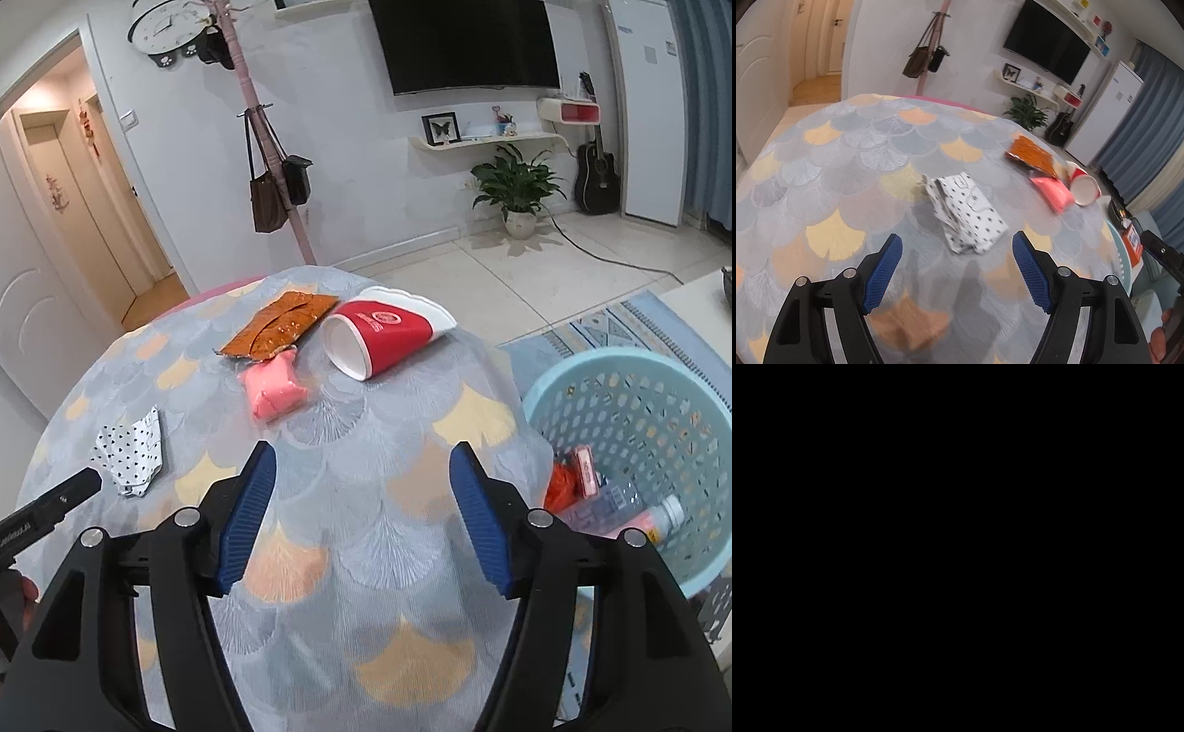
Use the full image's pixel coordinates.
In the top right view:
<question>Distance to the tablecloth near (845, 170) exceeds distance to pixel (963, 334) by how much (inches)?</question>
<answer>2.5 inches</answer>
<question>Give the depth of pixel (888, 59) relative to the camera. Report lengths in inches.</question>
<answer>47.3 inches</answer>
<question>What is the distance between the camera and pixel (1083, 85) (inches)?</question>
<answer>72.2 inches</answer>
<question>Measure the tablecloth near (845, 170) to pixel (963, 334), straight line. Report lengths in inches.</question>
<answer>7.4 inches</answer>
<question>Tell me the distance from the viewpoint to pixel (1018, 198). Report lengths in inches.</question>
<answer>8.6 inches</answer>
